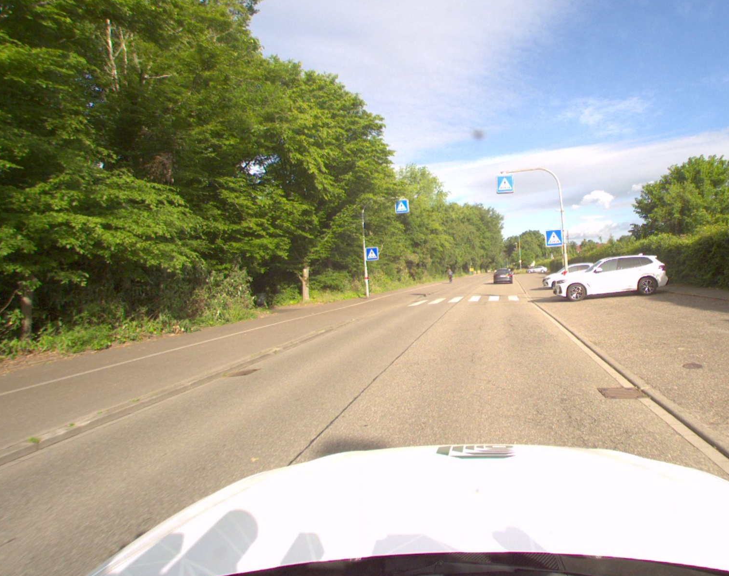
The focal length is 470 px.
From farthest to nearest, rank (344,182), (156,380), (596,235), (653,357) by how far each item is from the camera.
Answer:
1. (596,235)
2. (344,182)
3. (156,380)
4. (653,357)

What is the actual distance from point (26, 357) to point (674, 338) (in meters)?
13.5

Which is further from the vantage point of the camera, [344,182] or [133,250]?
[344,182]

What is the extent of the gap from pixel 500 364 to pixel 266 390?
3572 mm

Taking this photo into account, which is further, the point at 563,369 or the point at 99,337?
the point at 99,337

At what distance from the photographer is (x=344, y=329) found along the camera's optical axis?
15928mm

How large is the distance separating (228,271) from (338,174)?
355 inches

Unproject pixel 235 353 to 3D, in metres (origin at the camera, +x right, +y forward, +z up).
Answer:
(-2.75, 11.69, -1.43)

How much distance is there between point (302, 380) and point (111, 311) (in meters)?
8.30

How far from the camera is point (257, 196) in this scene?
2116 cm

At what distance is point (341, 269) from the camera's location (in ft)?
113

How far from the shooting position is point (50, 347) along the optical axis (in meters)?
12.3

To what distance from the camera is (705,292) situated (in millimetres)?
15093

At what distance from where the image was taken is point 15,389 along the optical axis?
30.6ft

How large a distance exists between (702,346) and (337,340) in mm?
8691

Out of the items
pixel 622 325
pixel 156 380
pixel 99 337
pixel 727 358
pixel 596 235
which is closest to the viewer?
pixel 727 358

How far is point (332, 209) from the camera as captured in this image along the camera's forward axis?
2719 cm

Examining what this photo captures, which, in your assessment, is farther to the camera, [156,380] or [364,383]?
[156,380]

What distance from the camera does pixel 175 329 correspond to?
1579 centimetres

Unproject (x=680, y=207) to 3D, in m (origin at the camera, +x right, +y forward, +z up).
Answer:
(20.09, 26.15, 5.02)

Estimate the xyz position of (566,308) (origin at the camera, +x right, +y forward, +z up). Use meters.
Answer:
(7.47, 16.18, -0.75)

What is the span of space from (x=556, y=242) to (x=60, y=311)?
1812cm

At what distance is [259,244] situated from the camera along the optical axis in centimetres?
2087
